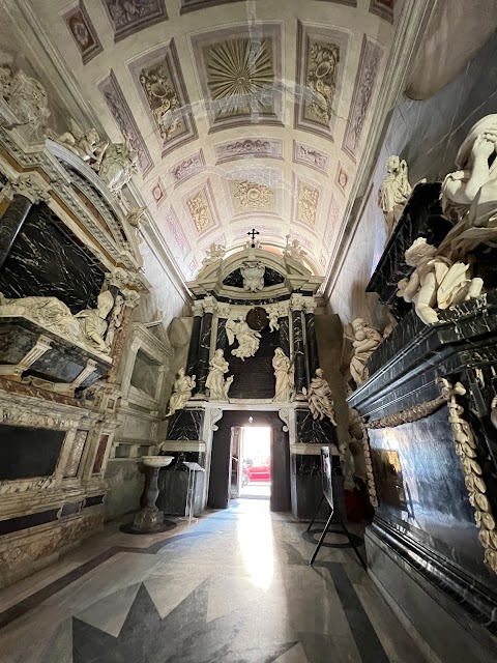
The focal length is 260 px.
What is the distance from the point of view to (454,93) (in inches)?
110

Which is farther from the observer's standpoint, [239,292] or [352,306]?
[239,292]

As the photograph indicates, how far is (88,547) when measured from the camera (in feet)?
11.5

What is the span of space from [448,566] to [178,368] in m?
6.95

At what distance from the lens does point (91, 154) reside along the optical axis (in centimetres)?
445

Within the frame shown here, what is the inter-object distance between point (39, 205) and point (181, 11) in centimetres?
480

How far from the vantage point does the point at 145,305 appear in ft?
21.5

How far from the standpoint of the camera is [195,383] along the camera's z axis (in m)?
7.00

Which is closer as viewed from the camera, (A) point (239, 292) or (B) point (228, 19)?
(B) point (228, 19)

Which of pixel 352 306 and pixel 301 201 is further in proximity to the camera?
pixel 301 201

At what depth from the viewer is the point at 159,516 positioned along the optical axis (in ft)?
15.0

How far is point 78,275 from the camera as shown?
4.14 metres

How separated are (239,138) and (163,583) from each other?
9010 millimetres

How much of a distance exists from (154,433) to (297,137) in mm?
8494

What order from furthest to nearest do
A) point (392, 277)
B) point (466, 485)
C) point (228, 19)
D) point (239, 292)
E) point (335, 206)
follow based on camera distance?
point (239, 292)
point (335, 206)
point (228, 19)
point (392, 277)
point (466, 485)

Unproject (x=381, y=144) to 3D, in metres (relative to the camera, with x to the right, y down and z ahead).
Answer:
(2.43, -3.42, 4.74)

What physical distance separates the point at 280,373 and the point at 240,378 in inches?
45.1

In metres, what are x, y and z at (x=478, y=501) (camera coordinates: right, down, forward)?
(1.22, 0.90, 1.38)

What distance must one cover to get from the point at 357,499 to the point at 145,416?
4976 mm

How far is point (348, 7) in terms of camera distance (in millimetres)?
4492

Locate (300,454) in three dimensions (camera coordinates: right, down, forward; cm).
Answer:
(119, 280, 591)

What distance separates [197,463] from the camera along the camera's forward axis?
5570 millimetres

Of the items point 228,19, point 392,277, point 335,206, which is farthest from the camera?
point 335,206
